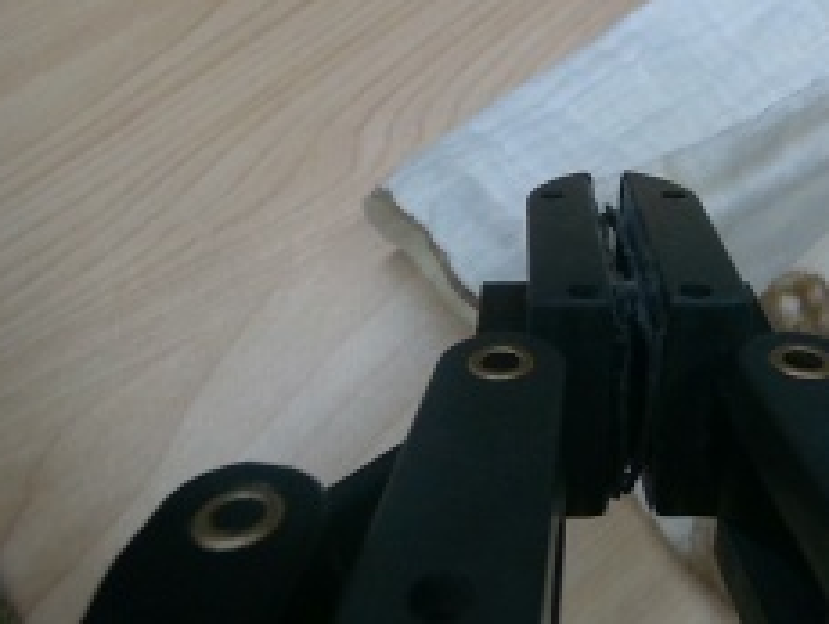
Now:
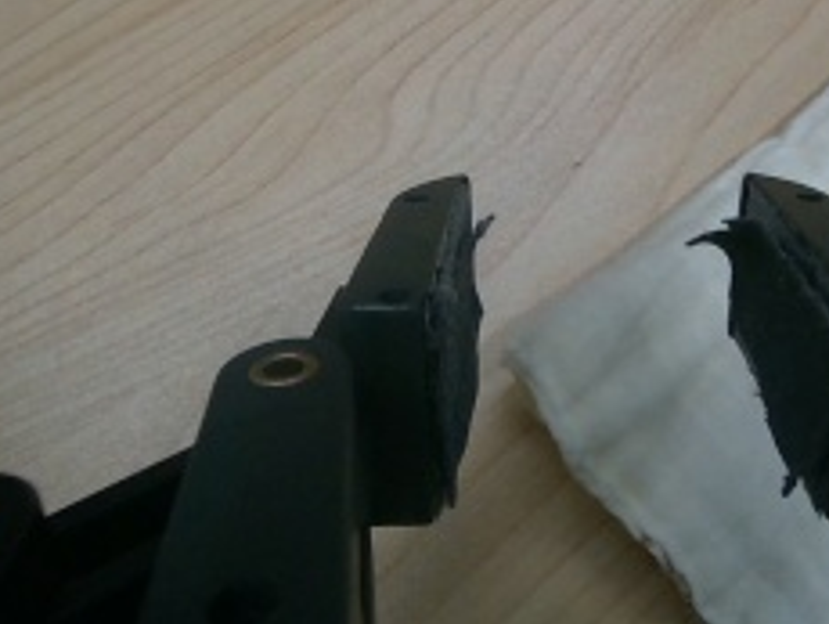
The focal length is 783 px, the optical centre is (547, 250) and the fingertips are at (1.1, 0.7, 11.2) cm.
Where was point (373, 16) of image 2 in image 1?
[346, 72]
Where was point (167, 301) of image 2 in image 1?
[198, 285]
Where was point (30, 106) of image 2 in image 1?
[99, 154]
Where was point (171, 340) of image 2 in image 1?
[201, 313]
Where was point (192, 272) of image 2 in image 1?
[216, 264]
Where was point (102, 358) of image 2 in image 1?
[153, 327]
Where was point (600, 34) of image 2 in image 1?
[519, 73]
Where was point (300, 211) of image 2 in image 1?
[293, 216]
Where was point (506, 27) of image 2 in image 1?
[447, 72]
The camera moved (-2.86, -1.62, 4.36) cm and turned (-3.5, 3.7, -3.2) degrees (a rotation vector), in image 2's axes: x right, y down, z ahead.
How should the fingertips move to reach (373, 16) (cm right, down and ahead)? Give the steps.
Same point in image 1: (346, 72)
Lens distortion: small
Corrected for the turn = (346, 72) rotated by (3.5, -3.7, 3.2) degrees = (299, 4)
Disparity in x = 299 − 373 = -74 px
Pixels from centre = 299 − 547 = -248 px
Depth = (focal length × move right − pixels from centre × move ahead) / disparity = (783 × (-2.86) − (-248) × 4.36) / (-74) = (-2239.38 − (-1081.28)) / (-74) = -1158.1 / (-74) = 15.6 cm
Right of the camera = (x − centre x) × depth / focal length = (373 − 547) × 15.6 / 783 = -3.5 cm
Down from the camera = (y − centre y) × depth / focal length = (16 − 250) × 15.6 / 783 = -4.7 cm
From the fingertips = (right, down, depth) − fingertips = (-3.5, -4.7, 15.6) − (1.1, 0.7, 11.2) = (-4.6, -5.4, 4.4) cm
Would the fingertips close on that exact spot? no
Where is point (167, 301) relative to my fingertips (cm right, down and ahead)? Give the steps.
Same point in image 1: (198, 285)
Lens distortion: small
Corrected for the turn = (198, 285) rotated by (3.5, -3.7, 3.2) degrees = (135, 216)
Disparity in y = 216 − 301 = -85 px
Pixels from centre = 216 − 250 = -34 px
Depth = (focal length × move down − pixels from centre × move ahead) / disparity = (783 × (-1.62) − (-34) × 4.36) / (-85) = (-1268.46 − (-148.24)) / (-85) = -1120.22 / (-85) = 13.2 cm
Right of the camera = (x − centre x) × depth / focal length = (167 − 547) × 13.2 / 783 = -6.4 cm
Down from the camera = (y − centre y) × depth / focal length = (301 − 250) × 13.2 / 783 = 0.9 cm
From the fingertips = (right, down, depth) − fingertips = (-6.4, 0.9, 13.2) − (1.1, 0.7, 11.2) = (-7.5, 0.2, 2.0) cm
Would the fingertips close on that exact spot? no
